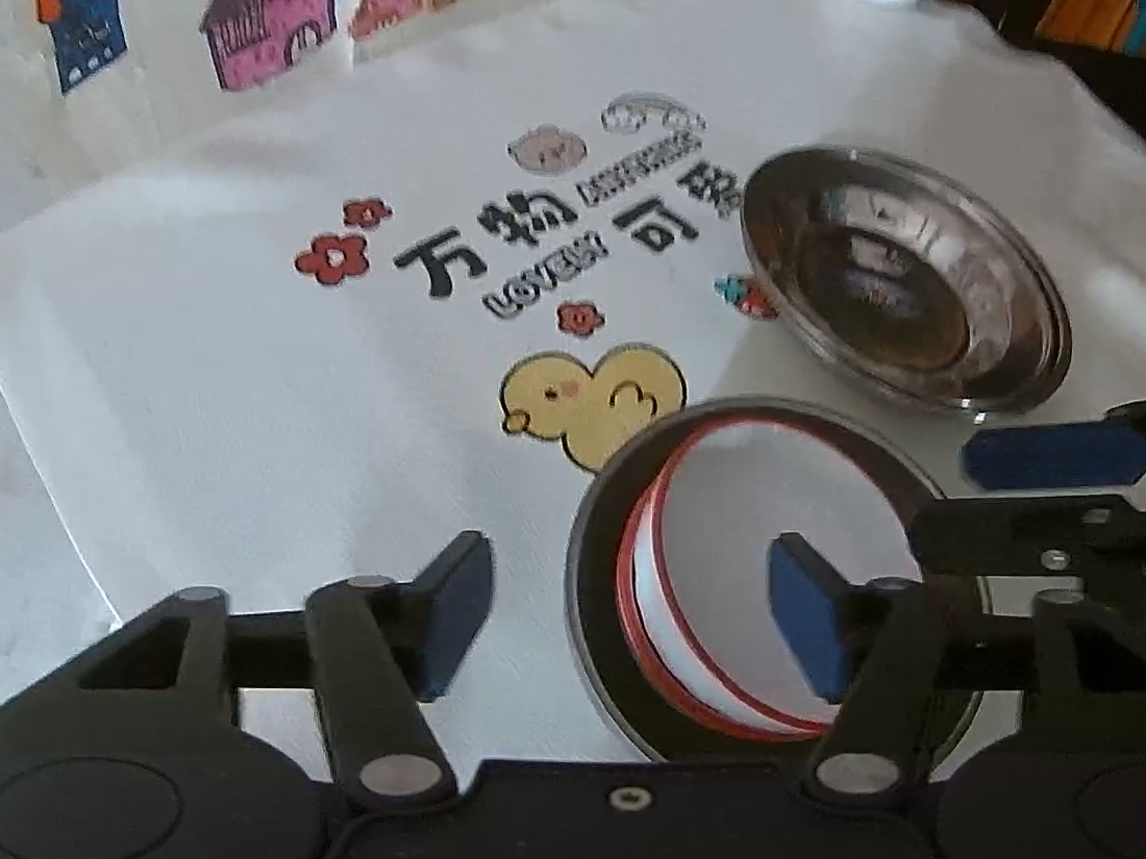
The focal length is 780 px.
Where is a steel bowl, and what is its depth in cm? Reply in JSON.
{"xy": [891, 269], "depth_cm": 36.4}
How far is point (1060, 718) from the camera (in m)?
0.061
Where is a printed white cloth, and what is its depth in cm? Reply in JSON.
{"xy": [364, 325], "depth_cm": 29.6}
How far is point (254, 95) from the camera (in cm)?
36.7
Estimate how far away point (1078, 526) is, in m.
0.153
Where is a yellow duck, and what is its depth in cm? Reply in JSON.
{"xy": [596, 409], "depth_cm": 29.2}
